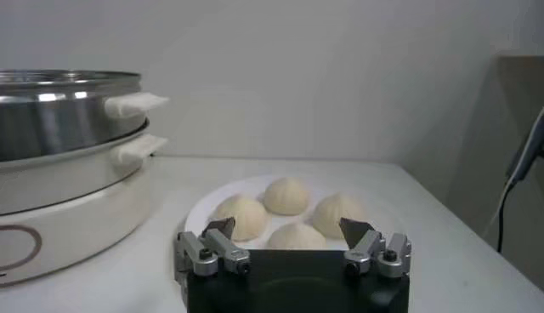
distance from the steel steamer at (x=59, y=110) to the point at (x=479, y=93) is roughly 83.1 cm
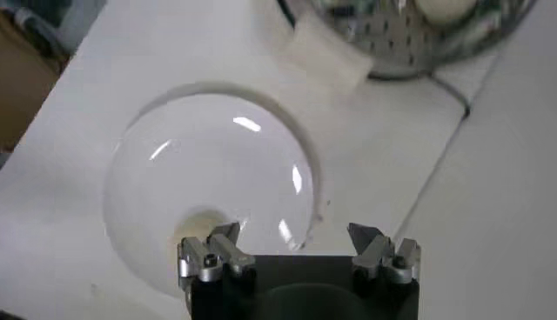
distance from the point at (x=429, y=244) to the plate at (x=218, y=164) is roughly 38.4 cm
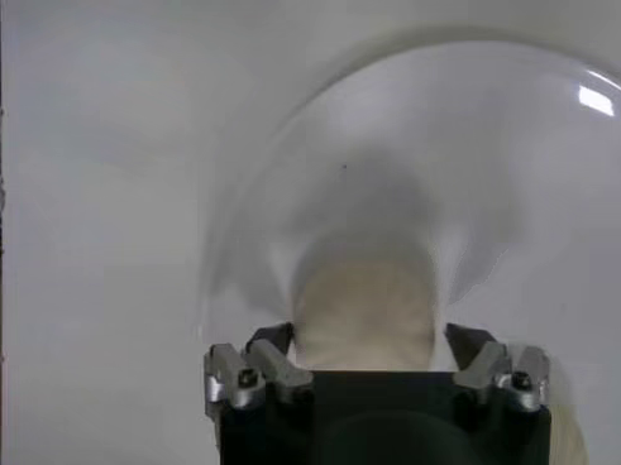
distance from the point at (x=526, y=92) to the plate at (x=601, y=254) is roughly 11.0 cm
